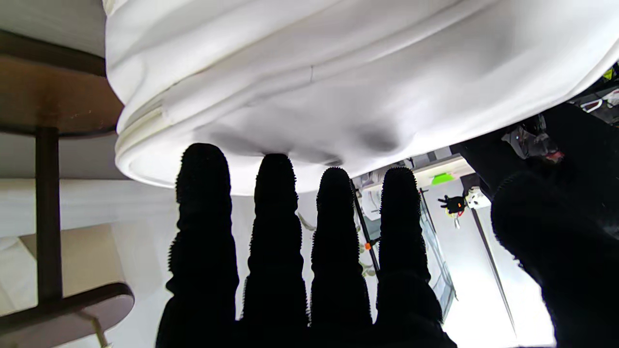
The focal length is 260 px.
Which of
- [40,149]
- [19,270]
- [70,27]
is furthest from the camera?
[19,270]

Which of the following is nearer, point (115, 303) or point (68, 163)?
point (115, 303)

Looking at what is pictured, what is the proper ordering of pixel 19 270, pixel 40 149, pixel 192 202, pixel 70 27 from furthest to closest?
pixel 19 270 > pixel 40 149 > pixel 70 27 > pixel 192 202

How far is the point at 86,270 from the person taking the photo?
0.362 metres

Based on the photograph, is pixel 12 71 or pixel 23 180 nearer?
pixel 12 71

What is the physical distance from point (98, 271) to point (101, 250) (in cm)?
2.9

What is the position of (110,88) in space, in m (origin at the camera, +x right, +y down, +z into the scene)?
(-0.153, -0.062, 0.194)

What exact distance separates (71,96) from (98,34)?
66mm

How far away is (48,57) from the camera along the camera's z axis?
0.515 ft

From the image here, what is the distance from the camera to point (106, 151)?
0.311 meters

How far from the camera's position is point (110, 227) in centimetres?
40.1

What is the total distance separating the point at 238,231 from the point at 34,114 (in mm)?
439

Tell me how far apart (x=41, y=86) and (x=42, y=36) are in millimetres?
43

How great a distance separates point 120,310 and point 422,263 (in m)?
0.266

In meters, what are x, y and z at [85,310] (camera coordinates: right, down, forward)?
(-0.184, 0.111, 0.208)

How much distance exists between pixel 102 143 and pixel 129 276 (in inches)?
8.95

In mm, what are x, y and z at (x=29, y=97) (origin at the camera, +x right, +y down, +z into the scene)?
(-202, -52, 182)

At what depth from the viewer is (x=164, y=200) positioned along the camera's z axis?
1.601 ft

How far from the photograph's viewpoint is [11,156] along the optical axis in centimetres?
27.0

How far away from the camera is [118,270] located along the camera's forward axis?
0.390 m

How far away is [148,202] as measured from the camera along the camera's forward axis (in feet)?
1.510

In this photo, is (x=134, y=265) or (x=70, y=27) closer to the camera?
(x=70, y=27)

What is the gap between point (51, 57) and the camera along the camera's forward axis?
0.518ft
